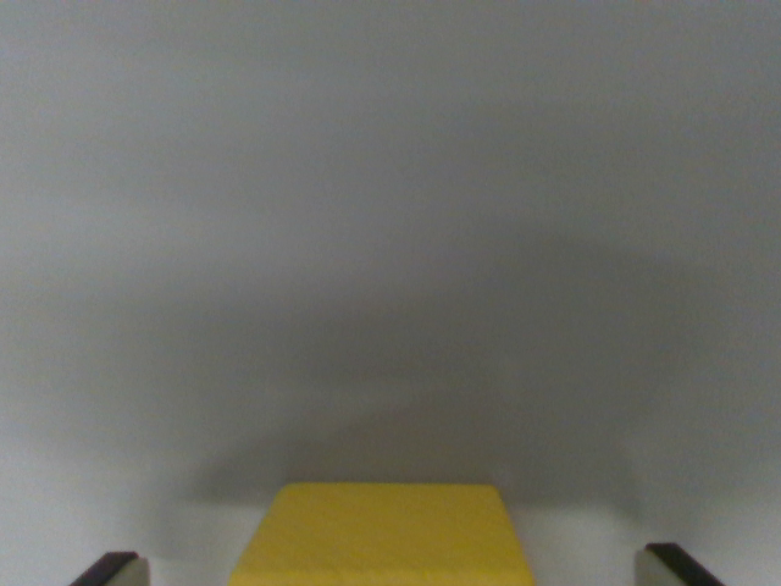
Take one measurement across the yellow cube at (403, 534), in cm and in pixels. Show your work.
Real size: about 4.1 cm
Endpoints: (254, 534), (515, 534)
Apparent size = 515 - 254 = 261 px
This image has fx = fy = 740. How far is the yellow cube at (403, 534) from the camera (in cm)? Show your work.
Depth = focal length * real size / apparent size = 740 * 4.1 / 261 = 11.6 cm
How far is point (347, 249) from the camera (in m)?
0.144
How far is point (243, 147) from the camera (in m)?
0.143
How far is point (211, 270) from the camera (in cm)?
14.4
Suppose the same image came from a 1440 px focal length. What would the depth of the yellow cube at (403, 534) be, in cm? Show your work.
Depth = focal length * real size / apparent size = 1440 * 4.1 / 261 = 22.6 cm
